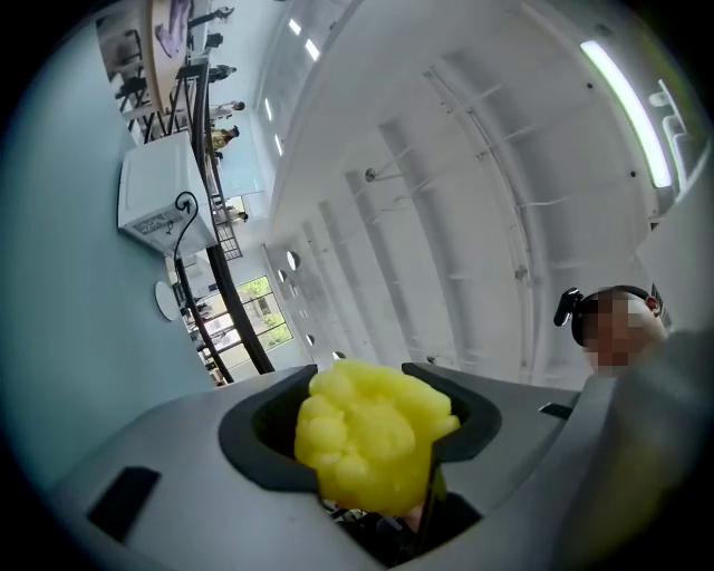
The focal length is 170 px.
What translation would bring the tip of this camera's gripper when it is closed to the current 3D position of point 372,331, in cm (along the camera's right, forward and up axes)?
(37.1, 463.7, -133.0)

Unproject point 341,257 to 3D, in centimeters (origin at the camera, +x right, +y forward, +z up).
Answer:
(-46.8, 457.8, 74.5)

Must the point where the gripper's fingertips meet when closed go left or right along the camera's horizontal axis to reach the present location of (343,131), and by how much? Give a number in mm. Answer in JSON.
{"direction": "left", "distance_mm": 251}

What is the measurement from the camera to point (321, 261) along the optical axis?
5445 millimetres

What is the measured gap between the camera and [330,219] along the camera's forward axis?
14.451 ft

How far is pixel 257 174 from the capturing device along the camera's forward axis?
4.287 metres

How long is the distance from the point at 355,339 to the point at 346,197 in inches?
171.68

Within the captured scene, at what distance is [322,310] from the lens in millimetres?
6334

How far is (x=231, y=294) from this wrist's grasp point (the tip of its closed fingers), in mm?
809

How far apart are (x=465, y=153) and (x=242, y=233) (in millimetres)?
5992

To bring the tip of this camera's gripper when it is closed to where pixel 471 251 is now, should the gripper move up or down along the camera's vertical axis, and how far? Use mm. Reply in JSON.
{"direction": "up", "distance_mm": 480}

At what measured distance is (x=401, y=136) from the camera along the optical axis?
1987 mm

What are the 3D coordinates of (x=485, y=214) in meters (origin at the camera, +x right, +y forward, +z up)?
(1.455, 1.584, 0.798)

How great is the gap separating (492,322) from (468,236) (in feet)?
4.154

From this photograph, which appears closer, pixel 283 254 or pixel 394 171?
pixel 394 171

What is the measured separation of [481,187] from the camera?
1485mm

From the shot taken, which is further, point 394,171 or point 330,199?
point 330,199

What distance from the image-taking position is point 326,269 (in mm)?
5455

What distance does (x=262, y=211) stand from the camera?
15.052 feet

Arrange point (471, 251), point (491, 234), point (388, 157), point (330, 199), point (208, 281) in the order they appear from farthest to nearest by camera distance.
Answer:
point (208, 281) > point (330, 199) > point (388, 157) > point (471, 251) > point (491, 234)

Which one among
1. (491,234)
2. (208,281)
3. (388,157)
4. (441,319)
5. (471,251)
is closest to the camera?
(491,234)

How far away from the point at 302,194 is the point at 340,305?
3491 mm

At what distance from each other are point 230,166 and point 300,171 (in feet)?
11.004

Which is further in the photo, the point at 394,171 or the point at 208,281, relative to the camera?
the point at 208,281

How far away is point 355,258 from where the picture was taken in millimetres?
4271

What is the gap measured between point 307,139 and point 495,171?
2491 millimetres

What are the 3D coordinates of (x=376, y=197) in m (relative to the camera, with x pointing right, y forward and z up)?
(0.334, 2.987, 1.641)
